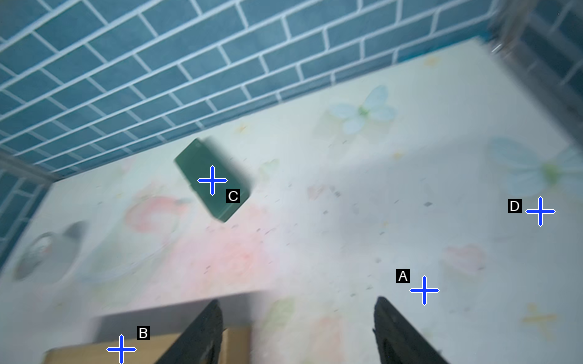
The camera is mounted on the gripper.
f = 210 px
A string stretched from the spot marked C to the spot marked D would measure 444 mm.
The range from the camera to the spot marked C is 380 mm.
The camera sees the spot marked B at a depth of 242 mm.
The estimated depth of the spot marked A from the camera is 222 mm.
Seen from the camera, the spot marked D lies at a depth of 222 mm.
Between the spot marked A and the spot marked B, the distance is 355 mm.
